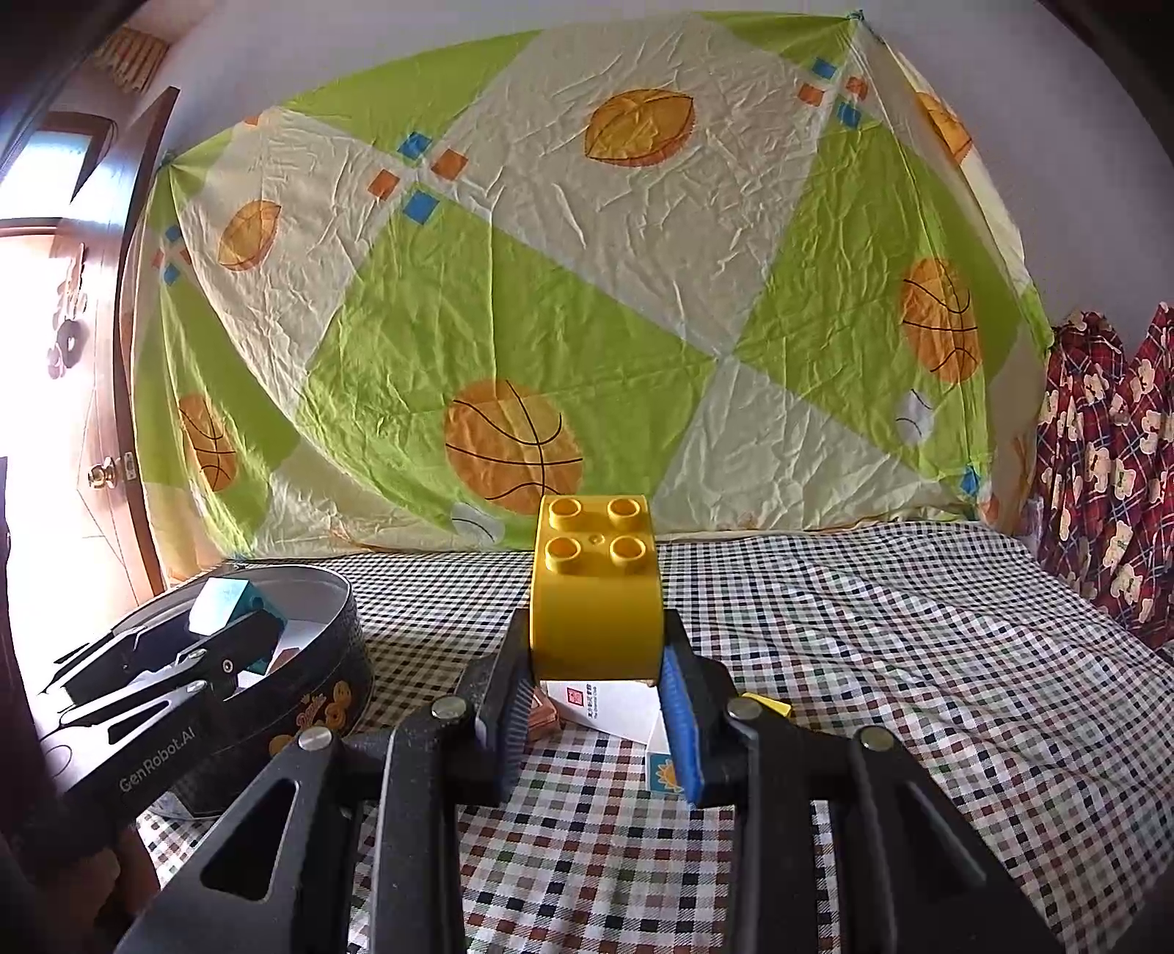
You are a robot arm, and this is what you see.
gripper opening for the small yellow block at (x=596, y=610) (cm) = 3
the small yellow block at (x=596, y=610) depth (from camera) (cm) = 10
